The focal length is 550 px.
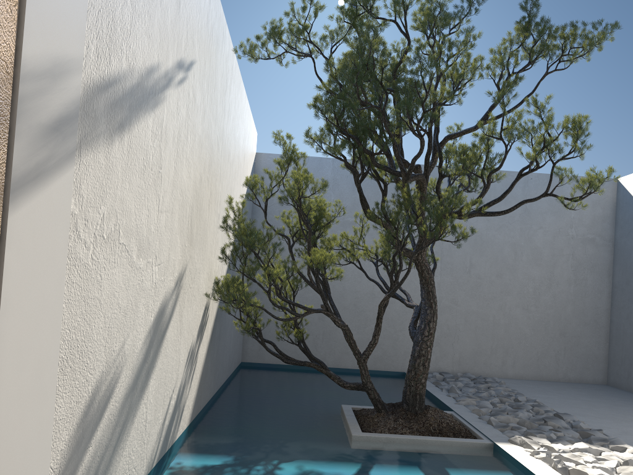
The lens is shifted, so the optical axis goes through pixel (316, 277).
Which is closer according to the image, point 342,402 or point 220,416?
point 220,416

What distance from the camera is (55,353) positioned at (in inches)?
63.4

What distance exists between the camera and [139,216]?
7.66ft

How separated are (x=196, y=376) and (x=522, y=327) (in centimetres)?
489

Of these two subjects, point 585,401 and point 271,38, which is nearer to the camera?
point 271,38

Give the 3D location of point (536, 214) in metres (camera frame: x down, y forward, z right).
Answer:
(-0.83, 7.29, 2.94)

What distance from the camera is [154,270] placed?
264cm

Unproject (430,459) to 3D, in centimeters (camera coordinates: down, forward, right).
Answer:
(117, 350, 73)

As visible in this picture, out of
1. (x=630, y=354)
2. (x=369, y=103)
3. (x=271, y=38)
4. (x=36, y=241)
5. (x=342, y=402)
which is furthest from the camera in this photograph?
(x=630, y=354)

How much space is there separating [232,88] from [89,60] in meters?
3.20

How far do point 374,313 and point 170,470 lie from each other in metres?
4.53

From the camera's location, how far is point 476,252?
7.25m

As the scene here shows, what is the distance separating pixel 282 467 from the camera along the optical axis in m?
3.15

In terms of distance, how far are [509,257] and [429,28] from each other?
406cm

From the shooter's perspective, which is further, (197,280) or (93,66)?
(197,280)

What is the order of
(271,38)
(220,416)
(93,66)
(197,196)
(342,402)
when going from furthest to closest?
(342,402), (220,416), (271,38), (197,196), (93,66)

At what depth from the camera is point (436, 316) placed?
4.28 m

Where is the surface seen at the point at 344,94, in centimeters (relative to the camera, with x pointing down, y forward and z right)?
(-112, 337, 17)

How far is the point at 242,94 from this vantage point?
5.46 metres

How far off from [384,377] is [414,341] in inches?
110

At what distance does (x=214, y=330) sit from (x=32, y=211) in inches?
131

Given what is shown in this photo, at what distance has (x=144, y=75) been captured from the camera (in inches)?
89.9

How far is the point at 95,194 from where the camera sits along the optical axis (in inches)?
72.3
